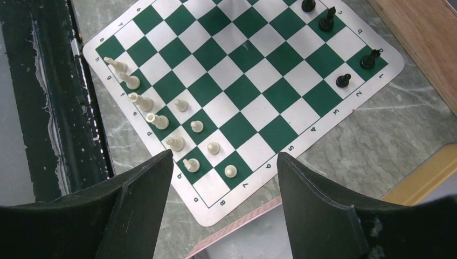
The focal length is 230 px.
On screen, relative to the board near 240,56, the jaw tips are lower.
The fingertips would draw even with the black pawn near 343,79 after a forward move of 15 centimetres.
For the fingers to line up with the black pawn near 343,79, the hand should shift 14 centimetres right.
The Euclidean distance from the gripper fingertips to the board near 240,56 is 21 centimetres.
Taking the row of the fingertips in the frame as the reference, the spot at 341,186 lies below it.
